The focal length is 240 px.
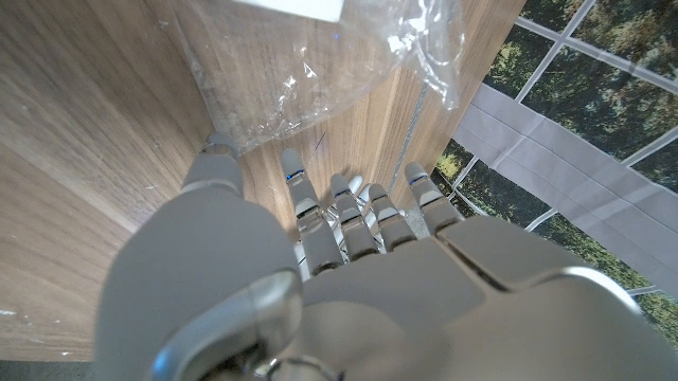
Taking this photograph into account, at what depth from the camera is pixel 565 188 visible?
50.0 cm

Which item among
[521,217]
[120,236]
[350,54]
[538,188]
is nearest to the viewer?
[120,236]

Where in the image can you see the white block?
[301,8]

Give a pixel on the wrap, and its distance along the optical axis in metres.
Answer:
(329, 74), 0.200 metres

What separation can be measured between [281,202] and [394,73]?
0.185 meters

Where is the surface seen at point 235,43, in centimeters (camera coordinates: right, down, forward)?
(-5.6, -8.1, 13.6)

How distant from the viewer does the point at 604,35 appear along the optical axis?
35.8 cm

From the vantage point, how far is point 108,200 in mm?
142

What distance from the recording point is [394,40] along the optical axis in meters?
0.230

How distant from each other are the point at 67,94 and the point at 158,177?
58 millimetres

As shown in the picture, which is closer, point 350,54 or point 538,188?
point 350,54

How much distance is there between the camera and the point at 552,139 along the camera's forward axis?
47.6 centimetres

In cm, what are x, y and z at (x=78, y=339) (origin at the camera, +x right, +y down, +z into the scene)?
(-20.7, 10.7, 19.3)

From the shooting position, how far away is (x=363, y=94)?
0.827ft

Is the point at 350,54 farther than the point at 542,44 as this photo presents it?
No

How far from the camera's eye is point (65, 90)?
102 millimetres

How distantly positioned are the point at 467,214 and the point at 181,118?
2.545 feet

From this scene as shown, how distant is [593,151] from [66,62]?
0.680m

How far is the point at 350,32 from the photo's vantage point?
0.187 meters
